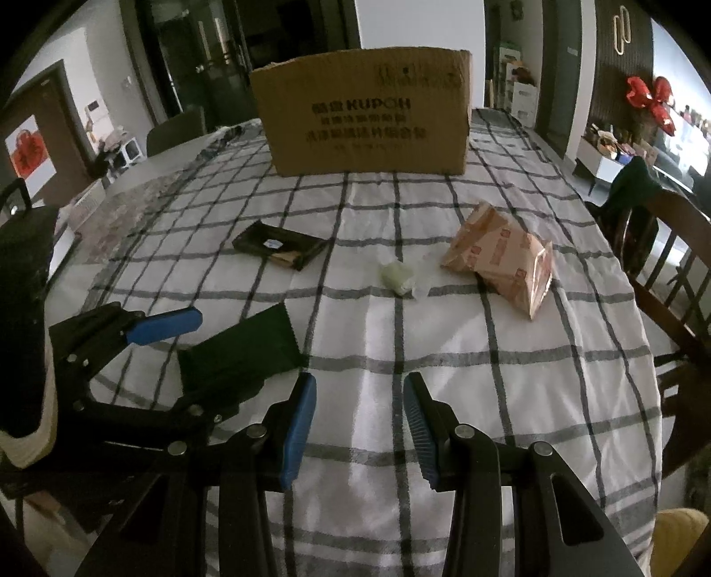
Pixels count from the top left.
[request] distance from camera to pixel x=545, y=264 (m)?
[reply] 0.16 metres
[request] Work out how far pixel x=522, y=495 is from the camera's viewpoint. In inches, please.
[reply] 2 inches
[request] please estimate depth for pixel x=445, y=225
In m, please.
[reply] 0.22 metres
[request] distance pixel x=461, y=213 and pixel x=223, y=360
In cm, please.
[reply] 23 centimetres
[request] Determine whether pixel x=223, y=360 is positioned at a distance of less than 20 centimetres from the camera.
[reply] yes
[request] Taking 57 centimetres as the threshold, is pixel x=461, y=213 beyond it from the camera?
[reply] no
